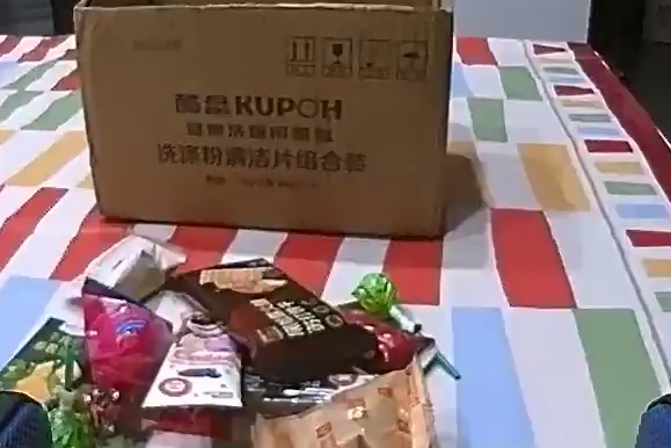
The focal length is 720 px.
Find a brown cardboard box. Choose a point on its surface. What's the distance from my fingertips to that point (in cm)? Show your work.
Where the fingertips would meet: at (349, 382), depth ≈ 12.9 cm
Brown cardboard box: at (240, 94), depth ≈ 42.9 cm
Forward = object depth - fingertip depth = 42.9 - 12.9 = 30.0 cm
Right of the fingertips ≈ -6.4 cm
Down from the fingertips ≈ -9.1 cm
Straight-line distance = √(forward² + right² + down²) = √(30.0² + (-6.4)² + (-9.1)²) = 32.0 cm
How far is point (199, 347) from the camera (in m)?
0.329
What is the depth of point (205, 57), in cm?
42.0
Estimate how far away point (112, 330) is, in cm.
32.6
